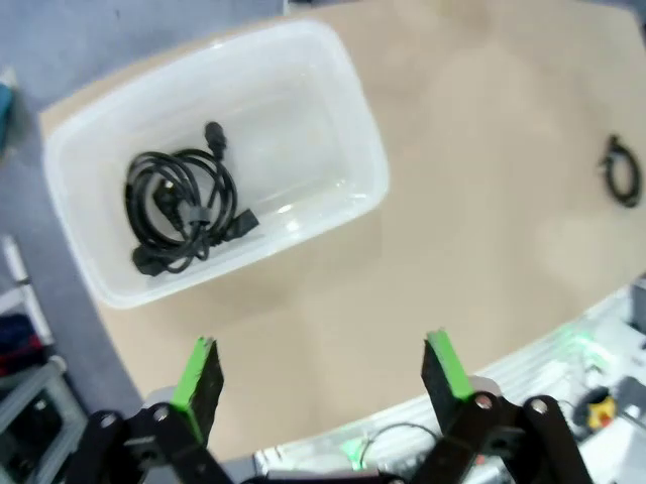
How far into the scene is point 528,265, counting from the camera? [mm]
534 millimetres

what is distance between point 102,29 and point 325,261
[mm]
1414 millimetres

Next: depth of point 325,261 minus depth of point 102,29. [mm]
-617 millimetres

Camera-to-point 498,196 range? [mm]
503 millimetres

